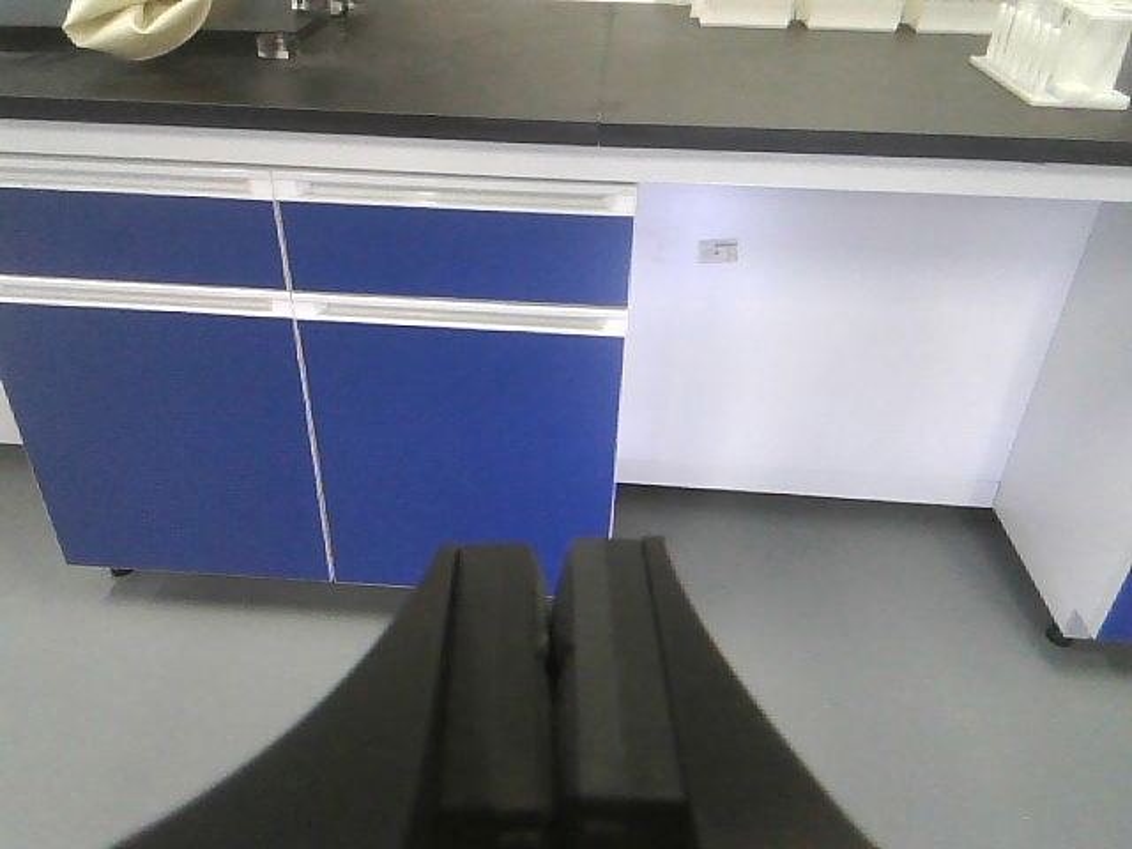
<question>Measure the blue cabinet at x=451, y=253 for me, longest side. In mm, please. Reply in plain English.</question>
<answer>It measures roughly 379 mm.</answer>
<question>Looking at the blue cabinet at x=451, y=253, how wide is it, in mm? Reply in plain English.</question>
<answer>I'd estimate 103 mm.</answer>
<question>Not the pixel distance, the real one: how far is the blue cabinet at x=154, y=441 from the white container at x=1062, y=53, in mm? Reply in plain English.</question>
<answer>Just about 1152 mm.</answer>
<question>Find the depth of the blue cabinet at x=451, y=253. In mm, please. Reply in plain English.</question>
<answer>That's 965 mm.</answer>
